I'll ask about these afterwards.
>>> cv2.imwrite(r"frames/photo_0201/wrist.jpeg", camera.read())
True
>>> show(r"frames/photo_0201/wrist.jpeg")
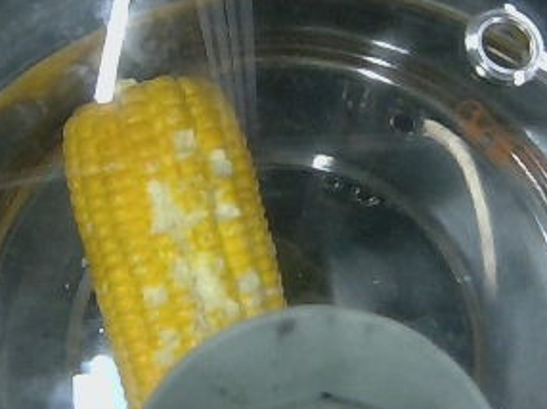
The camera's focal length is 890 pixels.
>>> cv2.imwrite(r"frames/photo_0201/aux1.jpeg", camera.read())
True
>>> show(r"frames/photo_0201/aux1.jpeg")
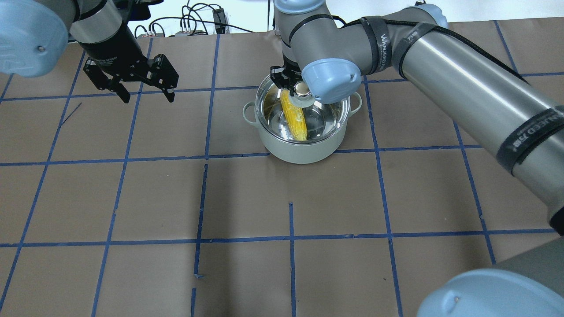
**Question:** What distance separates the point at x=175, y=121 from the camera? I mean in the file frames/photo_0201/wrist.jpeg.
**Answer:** Around 22.7 cm.

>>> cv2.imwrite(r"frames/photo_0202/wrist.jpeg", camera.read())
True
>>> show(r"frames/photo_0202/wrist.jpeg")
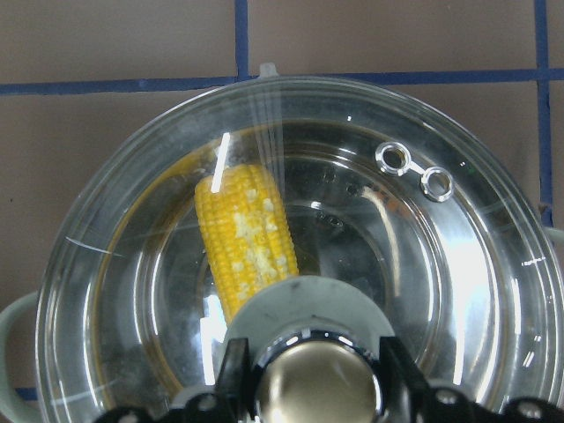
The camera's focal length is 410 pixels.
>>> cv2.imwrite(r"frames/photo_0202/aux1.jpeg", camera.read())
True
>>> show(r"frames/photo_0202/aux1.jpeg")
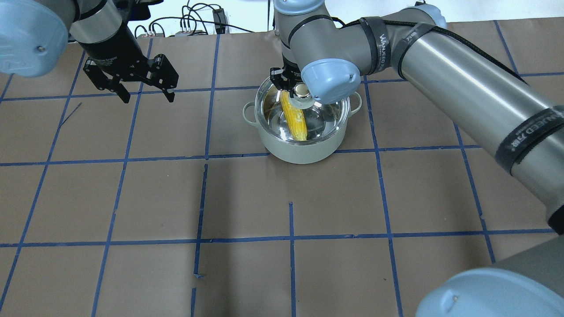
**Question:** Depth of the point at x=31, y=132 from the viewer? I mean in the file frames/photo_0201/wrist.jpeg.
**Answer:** Around 22.1 cm.

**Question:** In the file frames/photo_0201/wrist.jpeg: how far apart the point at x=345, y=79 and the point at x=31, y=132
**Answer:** Around 8.6 cm.

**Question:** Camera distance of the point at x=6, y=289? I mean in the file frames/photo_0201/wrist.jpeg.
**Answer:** Around 24.7 cm.

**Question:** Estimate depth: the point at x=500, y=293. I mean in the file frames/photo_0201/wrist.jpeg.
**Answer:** Around 27.7 cm.

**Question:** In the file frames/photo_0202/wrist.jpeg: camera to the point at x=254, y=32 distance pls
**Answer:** Around 32.2 cm.

